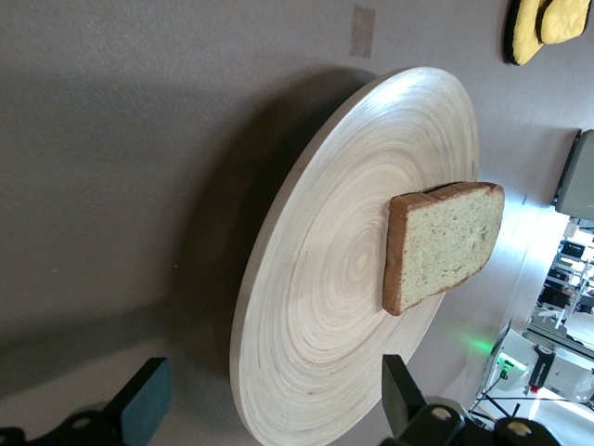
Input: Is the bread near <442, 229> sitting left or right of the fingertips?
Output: Right
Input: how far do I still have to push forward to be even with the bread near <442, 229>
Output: 0.168m
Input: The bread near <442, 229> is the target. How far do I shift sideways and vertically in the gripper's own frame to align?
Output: Right: 0.140m and up: 0.045m
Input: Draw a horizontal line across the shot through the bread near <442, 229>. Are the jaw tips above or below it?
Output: Below
